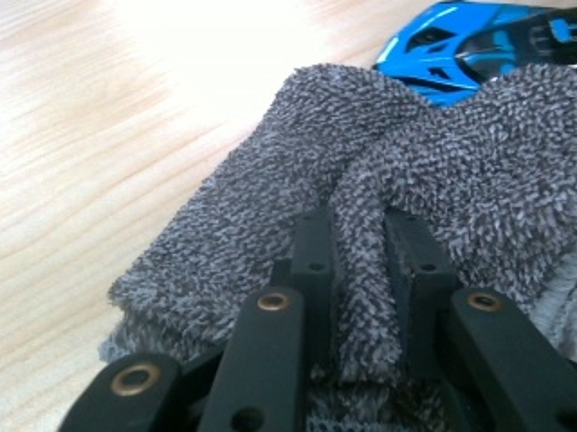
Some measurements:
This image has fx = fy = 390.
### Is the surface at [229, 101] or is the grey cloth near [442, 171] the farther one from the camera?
The surface at [229, 101].

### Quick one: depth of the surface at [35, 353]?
About 13 cm.

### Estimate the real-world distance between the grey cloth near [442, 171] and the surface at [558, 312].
About 4 cm.

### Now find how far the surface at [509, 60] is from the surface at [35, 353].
About 18 cm.

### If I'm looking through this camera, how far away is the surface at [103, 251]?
About 14 cm.

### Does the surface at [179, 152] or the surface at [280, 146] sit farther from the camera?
The surface at [179, 152].

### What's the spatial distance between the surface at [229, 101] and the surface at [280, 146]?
About 8 cm.

